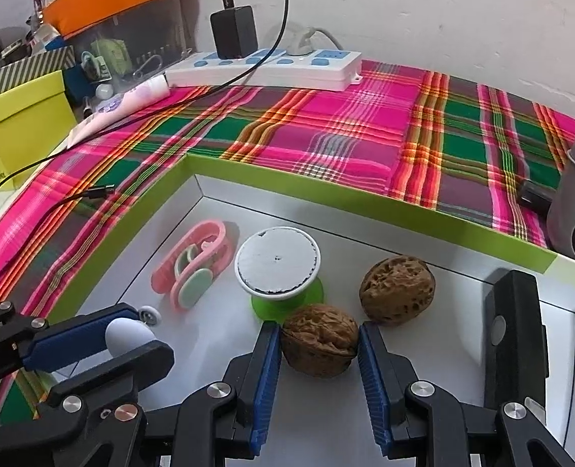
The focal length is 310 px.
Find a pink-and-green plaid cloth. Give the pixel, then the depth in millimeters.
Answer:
(344, 125), 245 millimeters

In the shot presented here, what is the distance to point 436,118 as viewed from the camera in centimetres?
24.6

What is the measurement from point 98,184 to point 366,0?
0.42 metres

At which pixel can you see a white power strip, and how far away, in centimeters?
[267,65], 30.7 centimeters

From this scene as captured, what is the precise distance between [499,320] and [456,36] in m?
0.41

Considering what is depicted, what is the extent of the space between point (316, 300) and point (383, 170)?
10.7 cm

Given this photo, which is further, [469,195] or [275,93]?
[275,93]

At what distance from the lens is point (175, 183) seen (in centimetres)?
17.5

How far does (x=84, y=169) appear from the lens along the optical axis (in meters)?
0.27

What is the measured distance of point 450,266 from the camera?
0.14 meters

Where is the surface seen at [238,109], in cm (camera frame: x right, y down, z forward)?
(-5.0, -12.1, 28.7)

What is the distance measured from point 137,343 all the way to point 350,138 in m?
0.20

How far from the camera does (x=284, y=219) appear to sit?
17.4 cm

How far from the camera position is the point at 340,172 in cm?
20.1

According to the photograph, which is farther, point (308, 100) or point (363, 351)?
point (308, 100)

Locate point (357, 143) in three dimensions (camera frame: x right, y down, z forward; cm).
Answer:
(5.1, -6.8, 22.4)

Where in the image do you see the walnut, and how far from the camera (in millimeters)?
(396, 292), 110 millimeters

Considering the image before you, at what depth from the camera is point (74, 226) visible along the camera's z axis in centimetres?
21.0

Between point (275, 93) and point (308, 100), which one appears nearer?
point (308, 100)

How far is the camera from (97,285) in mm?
140
